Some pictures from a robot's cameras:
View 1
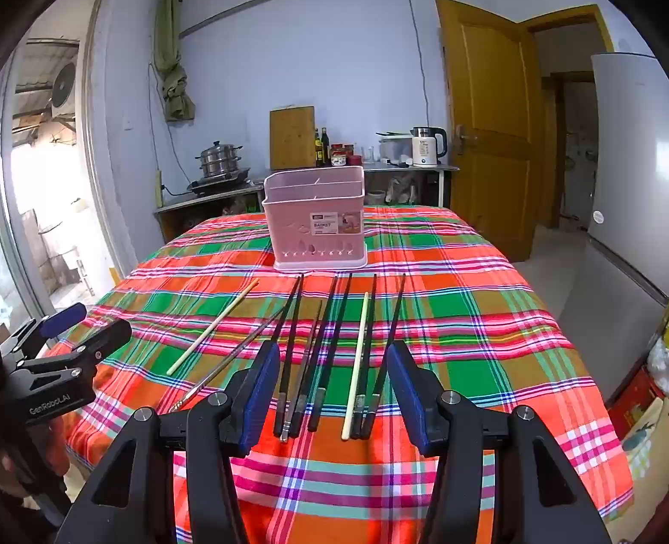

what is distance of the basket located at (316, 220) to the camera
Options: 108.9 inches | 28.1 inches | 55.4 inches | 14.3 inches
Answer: 14.3 inches
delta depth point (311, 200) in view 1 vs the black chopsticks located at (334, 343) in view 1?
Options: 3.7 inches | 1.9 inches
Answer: 3.7 inches
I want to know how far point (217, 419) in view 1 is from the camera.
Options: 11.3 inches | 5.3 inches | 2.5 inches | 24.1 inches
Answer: 2.5 inches
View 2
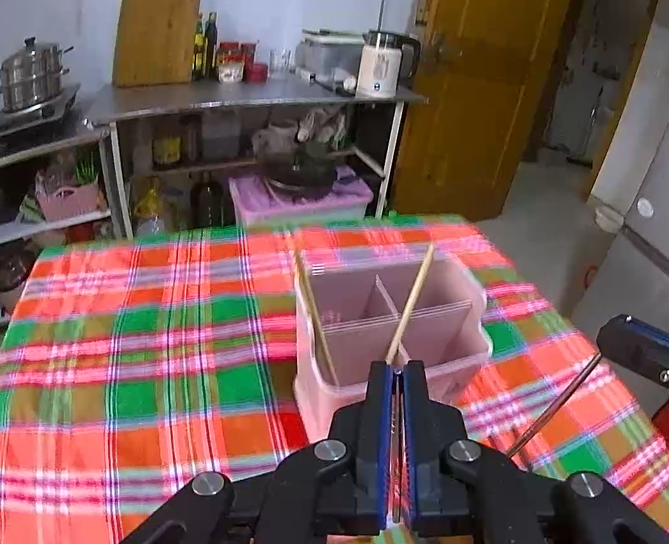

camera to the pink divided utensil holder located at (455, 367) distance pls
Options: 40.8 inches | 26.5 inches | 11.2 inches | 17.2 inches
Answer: 11.2 inches
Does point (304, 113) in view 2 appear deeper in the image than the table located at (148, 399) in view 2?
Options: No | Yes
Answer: Yes
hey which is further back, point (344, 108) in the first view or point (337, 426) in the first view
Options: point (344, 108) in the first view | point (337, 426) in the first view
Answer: point (344, 108) in the first view
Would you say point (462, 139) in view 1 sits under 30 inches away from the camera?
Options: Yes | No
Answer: No
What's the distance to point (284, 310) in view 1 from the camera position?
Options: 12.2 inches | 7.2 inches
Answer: 12.2 inches
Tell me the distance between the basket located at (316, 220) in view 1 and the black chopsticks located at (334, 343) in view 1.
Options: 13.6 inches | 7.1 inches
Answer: 7.1 inches
